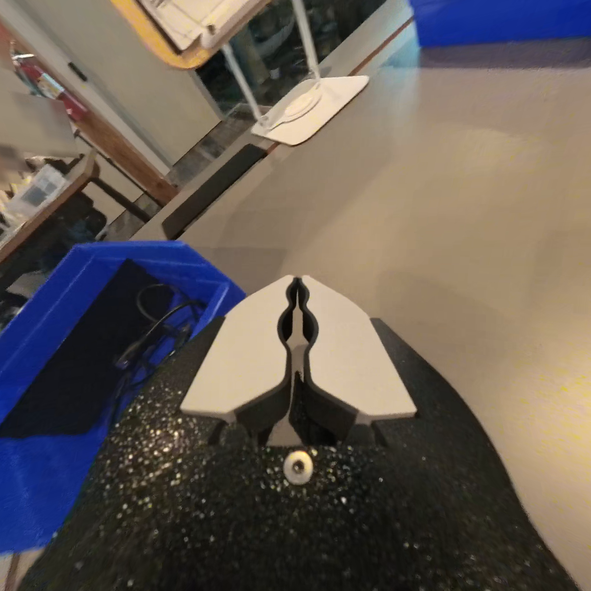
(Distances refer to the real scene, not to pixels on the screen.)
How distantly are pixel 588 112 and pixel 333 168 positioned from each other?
23.1 centimetres

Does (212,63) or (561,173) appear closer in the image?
(561,173)

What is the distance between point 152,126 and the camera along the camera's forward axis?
3015 mm

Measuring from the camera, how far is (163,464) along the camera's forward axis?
5.3 cm

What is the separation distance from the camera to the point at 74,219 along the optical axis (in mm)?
1386

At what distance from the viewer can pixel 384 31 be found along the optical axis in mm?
481

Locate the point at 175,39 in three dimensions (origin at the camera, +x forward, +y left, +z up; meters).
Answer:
(0.333, 0.161, 0.344)

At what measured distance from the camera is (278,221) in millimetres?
335

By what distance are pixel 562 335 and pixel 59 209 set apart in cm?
192.5

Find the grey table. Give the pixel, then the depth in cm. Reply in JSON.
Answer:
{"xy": [448, 223], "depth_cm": 21.4}

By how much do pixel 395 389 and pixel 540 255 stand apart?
0.179 metres

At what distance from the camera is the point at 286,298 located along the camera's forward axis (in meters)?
0.108

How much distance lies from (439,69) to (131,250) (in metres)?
0.456

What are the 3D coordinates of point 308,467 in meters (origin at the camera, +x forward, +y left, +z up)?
(0.051, -0.003, -0.035)

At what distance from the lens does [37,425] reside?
23.9 centimetres

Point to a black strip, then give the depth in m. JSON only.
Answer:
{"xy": [211, 191], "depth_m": 0.490}

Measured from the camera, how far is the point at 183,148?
3293mm

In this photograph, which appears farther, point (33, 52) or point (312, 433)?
point (33, 52)

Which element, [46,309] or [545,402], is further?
[46,309]
